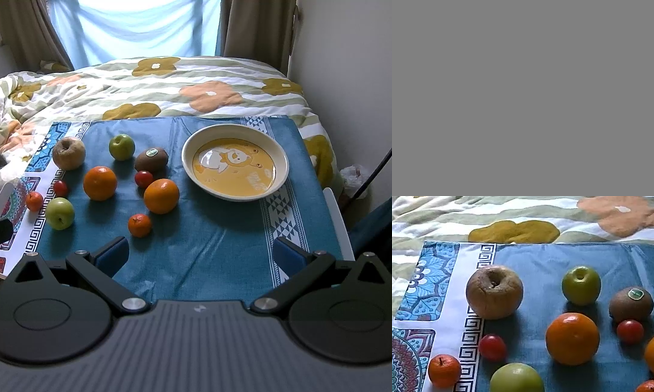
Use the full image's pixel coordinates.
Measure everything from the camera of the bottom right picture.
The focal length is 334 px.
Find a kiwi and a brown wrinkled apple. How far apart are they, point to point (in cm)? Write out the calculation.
Kiwi: pixel (631, 304), depth ≈ 41.4 cm
Brown wrinkled apple: pixel (494, 298), depth ≈ 40.4 cm
Gap across the image ≈ 17.4 cm
Depth gap = 41.4 - 40.4 = 1.0 cm
Straight-line distance = sqrt(gap across the image^2 + depth gap^2) = sqrt(17.4^2 + 1.0^2) = 17.4 cm
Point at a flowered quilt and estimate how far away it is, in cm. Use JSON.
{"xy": [490, 204], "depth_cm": 107.0}
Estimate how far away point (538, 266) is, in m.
0.522
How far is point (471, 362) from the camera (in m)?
0.399
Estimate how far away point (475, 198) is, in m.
1.104
